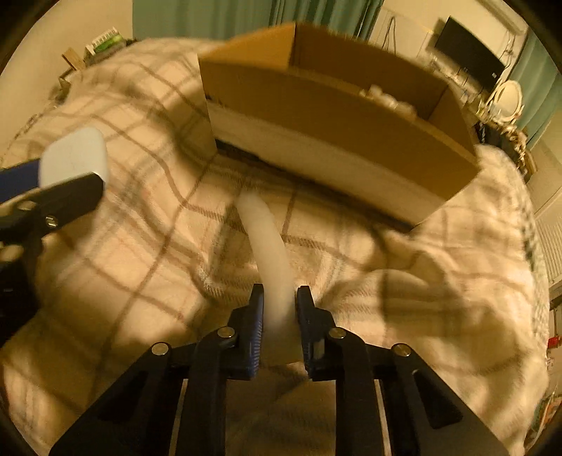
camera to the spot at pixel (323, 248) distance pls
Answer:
About 162 mm from the camera.
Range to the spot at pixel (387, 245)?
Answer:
Around 168 mm.
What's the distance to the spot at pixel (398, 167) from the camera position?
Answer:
The spot at pixel (398, 167) sits about 126 mm away.
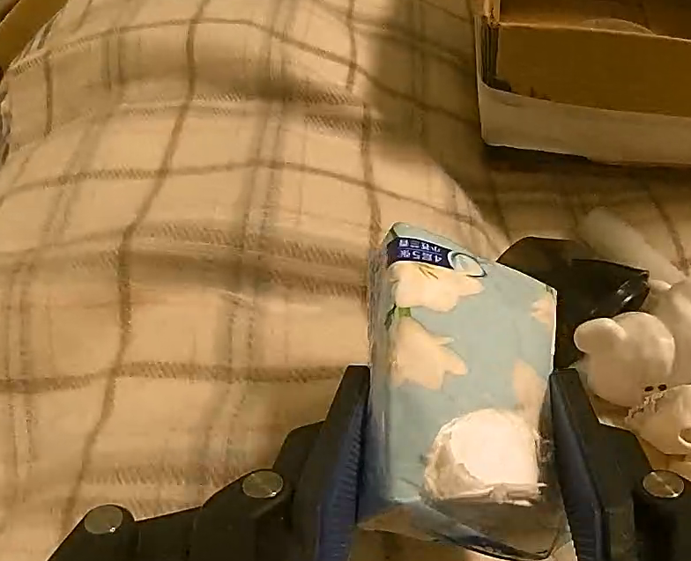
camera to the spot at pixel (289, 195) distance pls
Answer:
About 215 mm from the camera.
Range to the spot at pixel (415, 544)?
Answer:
Around 131 mm.
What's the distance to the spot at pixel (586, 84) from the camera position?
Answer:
The spot at pixel (586, 84) sits about 222 mm away.
